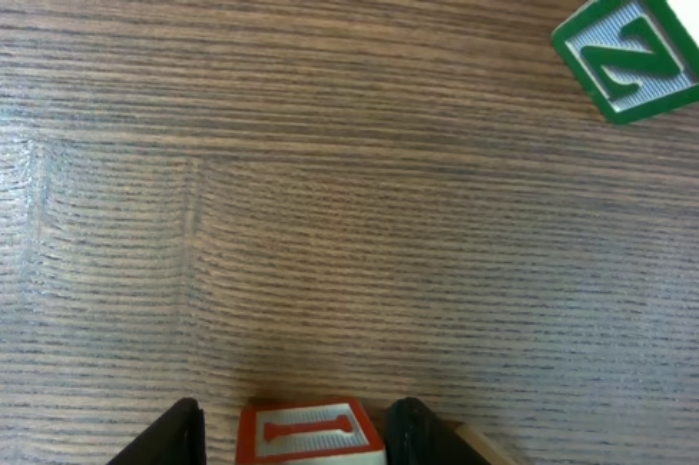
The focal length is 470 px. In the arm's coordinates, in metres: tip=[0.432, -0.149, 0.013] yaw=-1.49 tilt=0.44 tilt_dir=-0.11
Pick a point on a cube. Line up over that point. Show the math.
Cube: at (310, 451)
Spot straight below the gripper: (299, 418)
Error right in the picture ~ 0.002 m
Error up in the picture ~ -0.004 m
Picture right, in the arm's axes = (cos(yaw), sin(yaw)) = (cos(-1.49), sin(-1.49)) = (0.081, -0.997)
Picture up, in the arm's axes = (-sin(yaw), cos(yaw)) = (0.997, 0.081)
Move = error right * picture right + error up * picture up = 0.002 * (0.081, -0.997) + (-0.004) * (0.997, 0.081) = (-0.004, -0.002) m
Goal = tip + move = (0.432, -0.149) + (-0.004, -0.002) = (0.428, -0.151) m
Length of the move = sqrt((-0.004)**2 + (-0.002)**2) = 0.004 m
Lined up before moving (within 0.02 m)? 0.004 < 0.02, so yes
